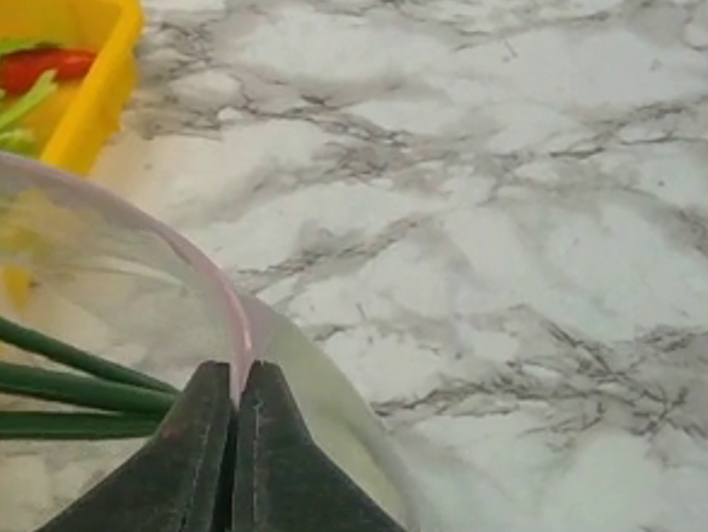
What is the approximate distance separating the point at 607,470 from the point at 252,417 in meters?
0.389

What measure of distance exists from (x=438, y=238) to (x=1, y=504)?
27.1 centimetres

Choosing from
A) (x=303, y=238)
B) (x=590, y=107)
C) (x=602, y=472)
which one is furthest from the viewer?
(x=590, y=107)

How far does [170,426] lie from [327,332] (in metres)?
0.395

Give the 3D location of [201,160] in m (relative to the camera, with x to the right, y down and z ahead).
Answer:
(-0.091, -0.062, 0.560)

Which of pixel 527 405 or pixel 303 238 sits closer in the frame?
pixel 527 405

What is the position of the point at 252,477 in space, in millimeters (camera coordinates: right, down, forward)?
(-11, 22, 97)

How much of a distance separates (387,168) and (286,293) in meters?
0.099

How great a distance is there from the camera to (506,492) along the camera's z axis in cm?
47.0

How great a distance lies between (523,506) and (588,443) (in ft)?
0.154

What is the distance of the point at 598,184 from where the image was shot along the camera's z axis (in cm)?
55.0

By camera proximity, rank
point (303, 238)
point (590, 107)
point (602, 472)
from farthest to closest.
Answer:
1. point (590, 107)
2. point (303, 238)
3. point (602, 472)

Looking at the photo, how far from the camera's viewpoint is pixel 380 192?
0.549 m

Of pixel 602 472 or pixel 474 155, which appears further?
pixel 474 155

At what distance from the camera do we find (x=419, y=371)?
1.636 ft

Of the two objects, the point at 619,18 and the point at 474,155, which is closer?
the point at 474,155

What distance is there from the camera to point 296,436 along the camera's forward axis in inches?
4.38

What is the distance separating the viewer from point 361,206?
545 millimetres

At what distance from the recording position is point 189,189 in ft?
1.808

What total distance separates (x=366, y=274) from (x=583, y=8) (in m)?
0.233

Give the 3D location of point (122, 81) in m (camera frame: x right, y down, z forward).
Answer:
(-0.138, -0.110, 0.555)

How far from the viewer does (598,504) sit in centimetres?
46.7

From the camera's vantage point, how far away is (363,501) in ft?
0.301
